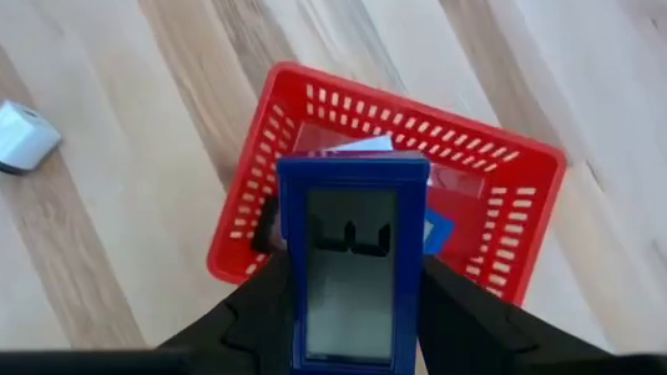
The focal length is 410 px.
**Question:** How far is the surface at column 584, row 298 from me, looking through this camera? Spell it out.
**Answer:** Two hundred fifty-seven millimetres

**Question:** Tell which is farther away: the surface at column 87, row 197 or the surface at column 236, row 201.
**Answer:** The surface at column 87, row 197

**Question:** Checking: how far is the surface at column 584, row 298 from the surface at column 210, row 33? Spell it out.
**Answer:** Two hundred ninety-three millimetres

**Question:** What depth does the camera see the surface at column 610, row 227 at? Spell it out.
**Answer:** Two hundred sixty millimetres

**Question:** Any idea how far the surface at column 610, row 227 is from the surface at column 177, row 280? Spell it out.
**Answer:** Two hundred seventy-six millimetres

